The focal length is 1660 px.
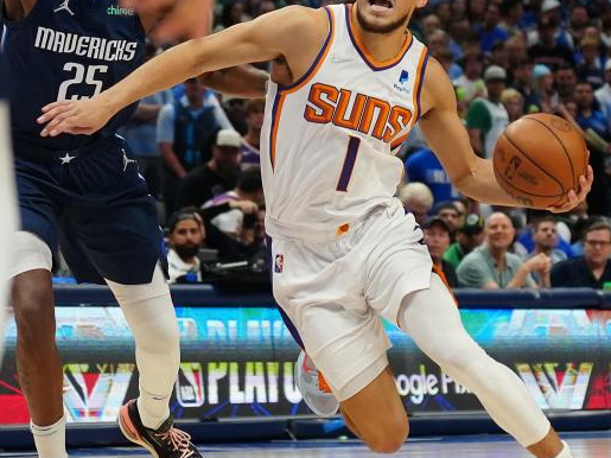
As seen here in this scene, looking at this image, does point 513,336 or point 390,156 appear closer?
point 390,156

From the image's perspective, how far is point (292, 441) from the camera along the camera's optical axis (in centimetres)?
1160

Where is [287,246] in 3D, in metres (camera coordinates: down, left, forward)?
(0.07, 0.07, 6.55)

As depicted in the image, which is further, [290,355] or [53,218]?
[290,355]

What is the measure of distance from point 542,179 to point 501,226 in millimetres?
6440

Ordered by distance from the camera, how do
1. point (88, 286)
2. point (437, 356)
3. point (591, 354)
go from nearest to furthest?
point (437, 356) < point (88, 286) < point (591, 354)

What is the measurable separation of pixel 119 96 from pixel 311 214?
1.35 m

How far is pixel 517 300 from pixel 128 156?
6688 millimetres

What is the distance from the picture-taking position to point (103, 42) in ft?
19.5

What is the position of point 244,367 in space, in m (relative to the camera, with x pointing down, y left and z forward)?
(0.94, 0.41, 11.40)

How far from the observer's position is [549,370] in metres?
12.7

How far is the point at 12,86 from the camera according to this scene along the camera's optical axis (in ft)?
19.4

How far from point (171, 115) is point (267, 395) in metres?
2.83

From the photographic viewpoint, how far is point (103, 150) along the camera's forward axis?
19.8ft

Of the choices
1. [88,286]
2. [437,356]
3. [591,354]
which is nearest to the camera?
[437,356]

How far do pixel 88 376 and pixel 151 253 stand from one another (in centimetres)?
464

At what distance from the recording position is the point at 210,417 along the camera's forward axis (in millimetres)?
11212

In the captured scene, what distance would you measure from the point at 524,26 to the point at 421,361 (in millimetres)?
8528

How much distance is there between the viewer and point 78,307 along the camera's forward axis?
1063 centimetres

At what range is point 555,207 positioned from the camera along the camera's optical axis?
6347 mm

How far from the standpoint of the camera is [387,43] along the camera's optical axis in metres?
6.50

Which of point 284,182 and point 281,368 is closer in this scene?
point 284,182

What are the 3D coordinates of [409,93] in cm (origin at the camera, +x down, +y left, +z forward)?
(-53, -41, 648)
